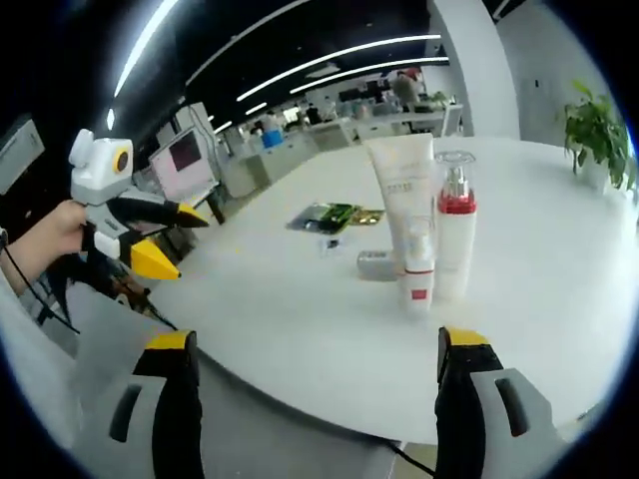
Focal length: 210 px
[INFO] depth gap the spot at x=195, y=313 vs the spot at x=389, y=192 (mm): 156
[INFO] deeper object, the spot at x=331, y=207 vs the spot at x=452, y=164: spot at x=331, y=207
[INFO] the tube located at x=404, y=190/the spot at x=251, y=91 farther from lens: spot at x=251, y=91
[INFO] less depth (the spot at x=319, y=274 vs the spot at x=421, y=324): spot at x=421, y=324
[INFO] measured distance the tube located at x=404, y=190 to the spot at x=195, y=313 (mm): 400
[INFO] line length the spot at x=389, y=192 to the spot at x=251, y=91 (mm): 5822
